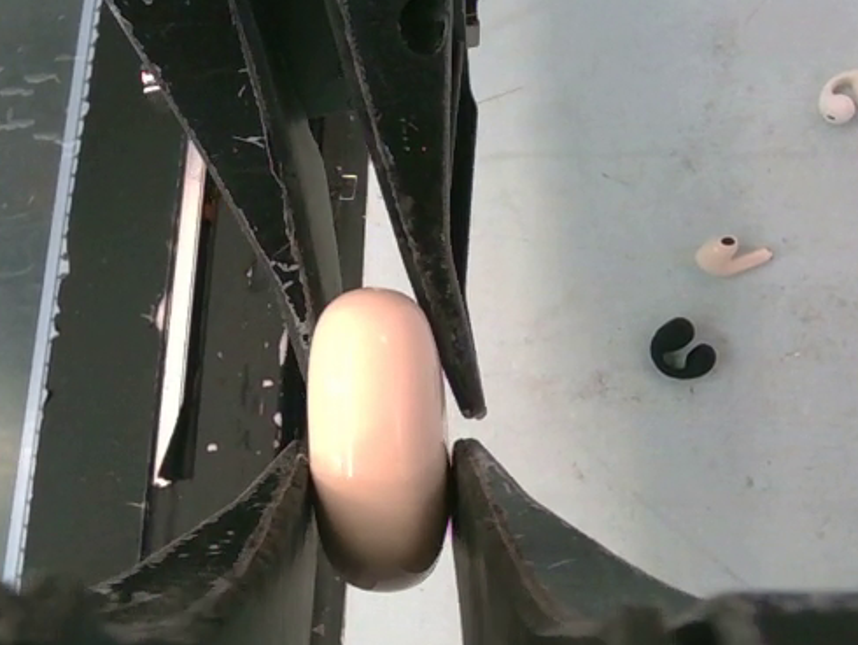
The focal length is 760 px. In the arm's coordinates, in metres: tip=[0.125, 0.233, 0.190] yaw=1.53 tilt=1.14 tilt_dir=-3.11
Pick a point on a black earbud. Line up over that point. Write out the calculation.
Black earbud: pixel (676, 333)
Going straight down, the gripper lands at: (382, 456)
Offset right in the image ≈ 0.096 m
Offset up in the image ≈ 0.071 m
Image right, in the arm's axes = (cos(yaw), sin(yaw)) = (cos(1.53), sin(1.53)) = (0.041, 0.999)
Image up, in the arm's axes = (-sin(yaw), cos(yaw)) = (-0.999, 0.041)
Move = offset right * image right + offset up * image up = 0.096 * (0.041, 0.999) + 0.071 * (-0.999, 0.041) = (-0.067, 0.099) m
New position = tip + move = (0.125, 0.233) + (-0.067, 0.099) = (0.058, 0.332) m
Length of the move = sqrt((-0.067)^2 + 0.099^2) = 0.120 m
Lined up before the move (within 0.02 m)? 0.120 >= 0.02, so no
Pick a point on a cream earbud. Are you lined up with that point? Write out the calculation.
Cream earbud: pixel (717, 260)
Going straight down, the gripper lands at: (382, 456)
Offset right in the image ≈ 0.116 m
Offset up in the image ≈ 0.103 m
Image right, in the arm's axes = (cos(yaw), sin(yaw)) = (cos(1.53), sin(1.53)) = (0.041, 0.999)
Image up, in the arm's axes = (-sin(yaw), cos(yaw)) = (-0.999, 0.041)
Move = offset right * image right + offset up * image up = 0.116 * (0.041, 0.999) + 0.103 * (-0.999, 0.041) = (-0.098, 0.120) m
New position = tip + move = (0.125, 0.233) + (-0.098, 0.120) = (0.027, 0.353) m
Length of the move = sqrt((-0.098)^2 + 0.120^2) = 0.155 m
Lined up (within 0.02 m)? 0.155 >= 0.02, so no
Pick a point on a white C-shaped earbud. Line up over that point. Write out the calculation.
White C-shaped earbud: pixel (857, 92)
Going straight down, the gripper lands at: (382, 456)
Offset right in the image ≈ 0.182 m
Offset up in the image ≈ 0.177 m
Image right, in the arm's axes = (cos(yaw), sin(yaw)) = (cos(1.53), sin(1.53)) = (0.041, 0.999)
Image up, in the arm's axes = (-sin(yaw), cos(yaw)) = (-0.999, 0.041)
Move = offset right * image right + offset up * image up = 0.182 * (0.041, 0.999) + 0.177 * (-0.999, 0.041) = (-0.169, 0.189) m
New position = tip + move = (0.125, 0.233) + (-0.169, 0.189) = (-0.044, 0.422) m
Length of the move = sqrt((-0.169)^2 + 0.189^2) = 0.254 m
Lined up before the move (within 0.02 m)? 0.254 >= 0.02, so no
